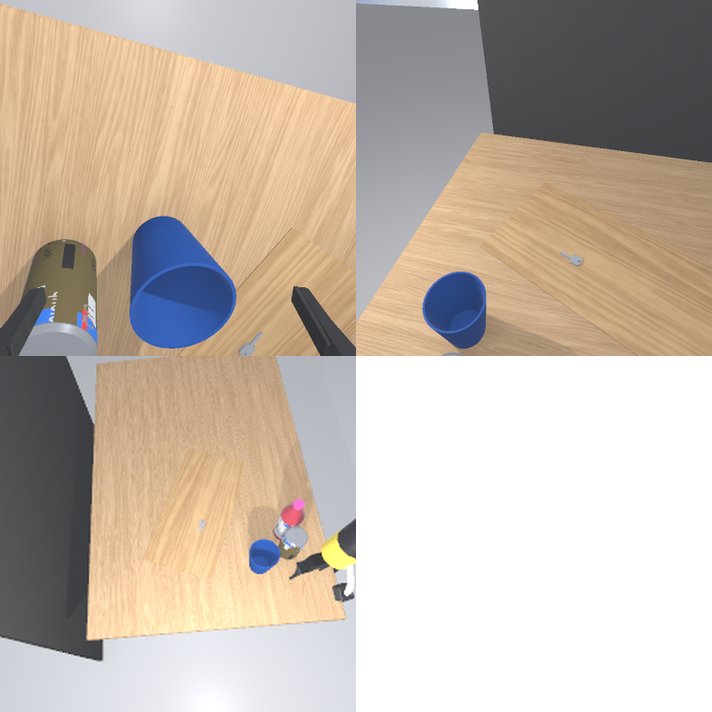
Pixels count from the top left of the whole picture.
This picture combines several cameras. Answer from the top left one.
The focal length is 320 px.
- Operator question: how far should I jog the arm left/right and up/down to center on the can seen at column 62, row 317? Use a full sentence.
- The lateral and vertical move bringing the gripper in line with the can seen at column 62, row 317 is 0.078m to the left and 0.097m down.
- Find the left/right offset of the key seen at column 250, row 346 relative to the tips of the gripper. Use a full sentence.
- Laterally, the key seen at column 250, row 346 lies away from the gripper tips by 0.119m to the right.
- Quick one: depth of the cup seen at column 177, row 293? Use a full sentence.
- The depth of the cup seen at column 177, row 293 is 0.329m.
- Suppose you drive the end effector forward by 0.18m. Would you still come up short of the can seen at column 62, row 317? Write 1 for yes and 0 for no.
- 0
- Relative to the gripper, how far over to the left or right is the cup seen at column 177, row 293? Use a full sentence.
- For the fingers to line up with the cup seen at column 177, row 293, the hand should shift 0.010m to the right.
